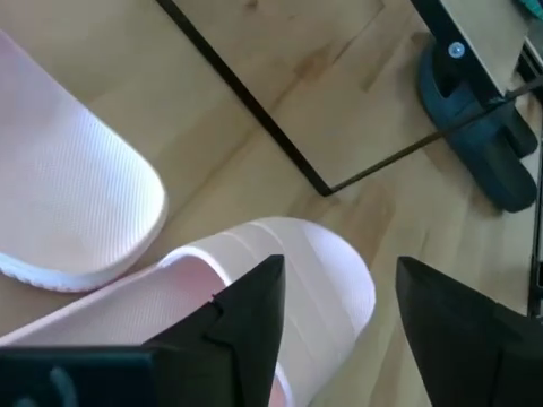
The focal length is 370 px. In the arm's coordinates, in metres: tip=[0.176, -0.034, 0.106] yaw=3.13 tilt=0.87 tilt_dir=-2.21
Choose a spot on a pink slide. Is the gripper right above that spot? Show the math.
Pink slide: at (54, 199)
Spot straight below the gripper: (209, 296)
Gap right in the picture ≈ -0.076 m
Gap up in the picture ≈ 0.039 m
Picture right, in the arm's axes = (cos(yaw), sin(yaw)) = (cos(3.13), sin(3.13)) = (-1.000, 0.012)
Picture up, in the arm's axes = (-sin(yaw), cos(yaw)) = (-0.012, -1.000)
Move = gap right * picture right + gap up * picture up = -0.076 * (-1.000, 0.012) + 0.039 * (-0.012, -1.000) = (0.076, -0.040) m
Goal = tip + move = (0.176, -0.034) + (0.076, -0.040) = (0.252, -0.074) m
Length of the move = sqrt(0.076^2 + (-0.040)^2) = 0.086 m
Lined up (within 0.02 m)? 0.086 >= 0.02, so no
